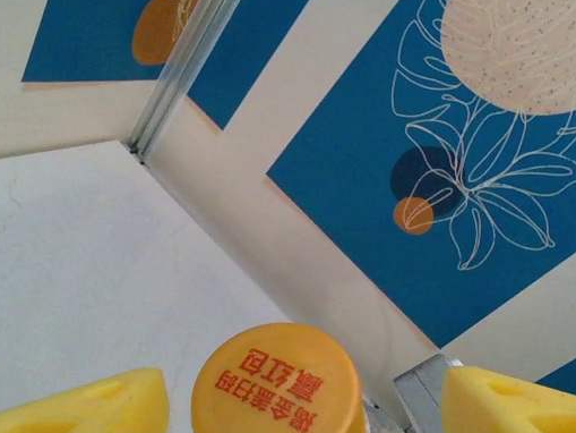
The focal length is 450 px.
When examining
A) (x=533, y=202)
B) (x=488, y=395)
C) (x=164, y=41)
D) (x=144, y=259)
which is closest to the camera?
(x=488, y=395)

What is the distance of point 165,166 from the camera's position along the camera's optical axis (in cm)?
87.7

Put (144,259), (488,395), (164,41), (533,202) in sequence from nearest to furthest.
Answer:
(488,395) < (533,202) < (144,259) < (164,41)

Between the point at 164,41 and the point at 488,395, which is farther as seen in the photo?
the point at 164,41

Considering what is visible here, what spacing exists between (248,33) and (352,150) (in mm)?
257

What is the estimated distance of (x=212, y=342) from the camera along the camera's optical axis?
62.6 centimetres

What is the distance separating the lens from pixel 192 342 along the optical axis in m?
0.607

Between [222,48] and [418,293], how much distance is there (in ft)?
1.709

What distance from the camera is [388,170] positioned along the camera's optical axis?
2.249 feet

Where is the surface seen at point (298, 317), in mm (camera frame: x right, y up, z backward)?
(19, -187, -817)

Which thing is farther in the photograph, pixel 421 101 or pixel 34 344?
pixel 421 101

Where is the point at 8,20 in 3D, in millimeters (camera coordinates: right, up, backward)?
(-309, 216, -497)

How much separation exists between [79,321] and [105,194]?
0.237m

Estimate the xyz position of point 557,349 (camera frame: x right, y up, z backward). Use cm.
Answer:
(39.7, -19.6, -63.8)

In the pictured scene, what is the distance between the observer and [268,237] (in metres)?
0.813

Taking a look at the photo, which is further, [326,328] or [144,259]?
[326,328]

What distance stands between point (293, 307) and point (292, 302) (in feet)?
0.035

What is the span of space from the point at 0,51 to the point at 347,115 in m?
0.460

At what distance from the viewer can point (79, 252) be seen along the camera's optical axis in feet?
1.973

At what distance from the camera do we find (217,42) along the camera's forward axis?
0.758 m

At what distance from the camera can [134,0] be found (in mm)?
611

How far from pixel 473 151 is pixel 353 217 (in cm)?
20.9

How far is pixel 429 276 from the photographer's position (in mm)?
697
